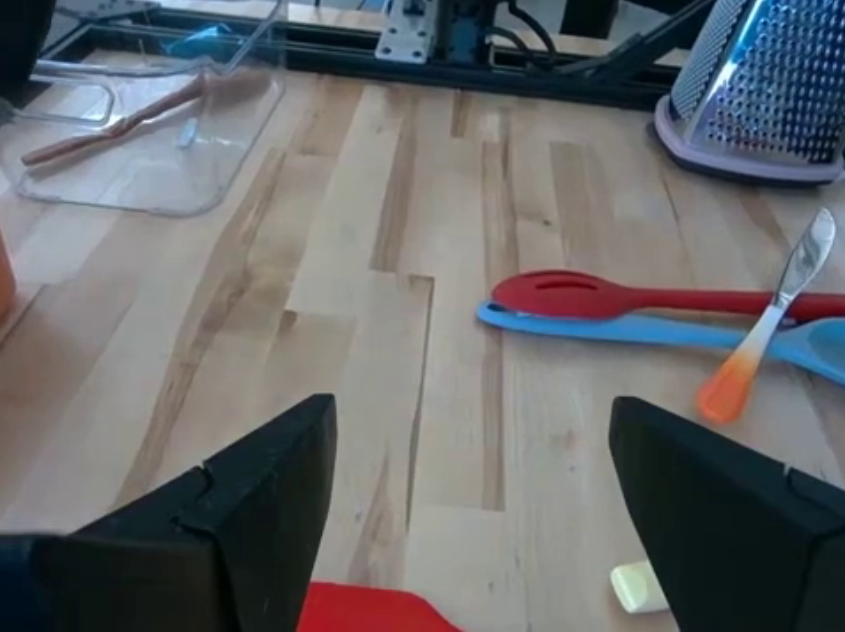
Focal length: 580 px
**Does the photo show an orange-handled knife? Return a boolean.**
true

